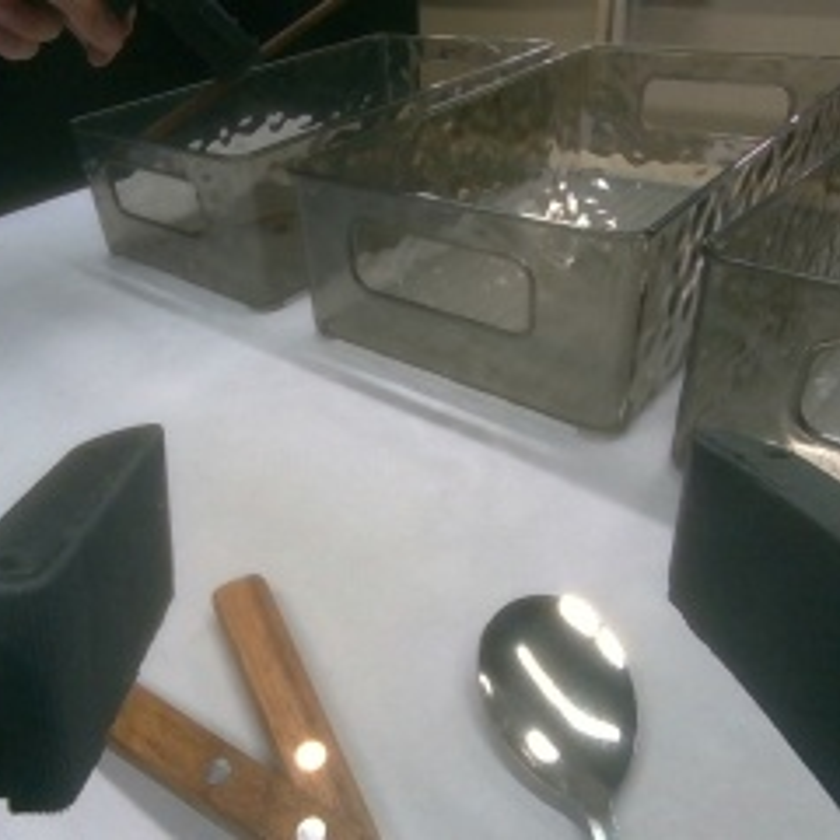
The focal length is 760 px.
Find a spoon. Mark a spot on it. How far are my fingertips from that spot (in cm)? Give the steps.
Where the fingertips would meet: pixel (412, 464), depth ≈ 11.2 cm
Spoon: pixel (551, 656), depth ≈ 18.8 cm
Forward = object depth − fingertip depth = 18.8 − 11.2 = 7.6 cm
Right of the fingertips ≈ 4.0 cm
Down from the fingertips ≈ 5.2 cm
Total distance = √(forward² + right² + down²) = √(7.6² + 4.0² + 5.2²) = 10.0 cm
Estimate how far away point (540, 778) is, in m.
0.17
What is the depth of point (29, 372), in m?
0.35
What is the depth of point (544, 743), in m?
0.17
